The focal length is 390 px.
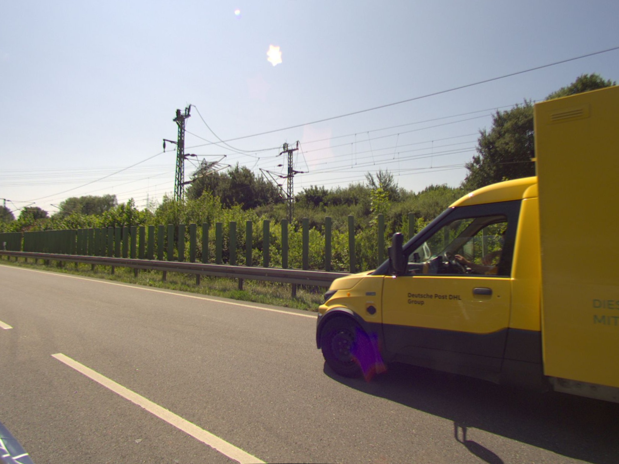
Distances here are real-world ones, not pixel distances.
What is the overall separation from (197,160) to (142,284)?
19.3m

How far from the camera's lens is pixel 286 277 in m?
9.03

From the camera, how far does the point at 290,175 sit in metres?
39.3

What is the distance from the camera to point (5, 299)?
30.9ft

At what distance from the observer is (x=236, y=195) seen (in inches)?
2381

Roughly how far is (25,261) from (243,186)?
127 ft

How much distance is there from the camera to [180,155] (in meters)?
29.3

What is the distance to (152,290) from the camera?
1104 cm

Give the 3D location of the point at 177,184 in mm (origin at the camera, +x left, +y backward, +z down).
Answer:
(10041, -28934, -3512)

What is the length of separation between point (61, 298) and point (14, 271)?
1209 cm

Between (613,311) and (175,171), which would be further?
(175,171)

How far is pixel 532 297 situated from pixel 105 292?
10753 mm

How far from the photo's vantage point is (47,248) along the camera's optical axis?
20764mm

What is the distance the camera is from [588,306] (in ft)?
9.07

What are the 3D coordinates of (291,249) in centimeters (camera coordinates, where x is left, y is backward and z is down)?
(60, -1283, 57)

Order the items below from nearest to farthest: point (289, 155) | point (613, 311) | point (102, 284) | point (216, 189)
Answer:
point (613, 311), point (102, 284), point (289, 155), point (216, 189)

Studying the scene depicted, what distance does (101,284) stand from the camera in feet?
41.2

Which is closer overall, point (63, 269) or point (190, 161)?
point (63, 269)

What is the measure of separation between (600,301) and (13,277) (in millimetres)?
19079

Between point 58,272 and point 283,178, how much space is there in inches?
980

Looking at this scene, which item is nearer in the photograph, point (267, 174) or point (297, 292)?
point (297, 292)

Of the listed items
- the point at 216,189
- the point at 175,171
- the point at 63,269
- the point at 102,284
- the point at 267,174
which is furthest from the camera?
the point at 216,189

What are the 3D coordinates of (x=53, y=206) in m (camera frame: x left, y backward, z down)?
(46.47, -68.22, -4.53)
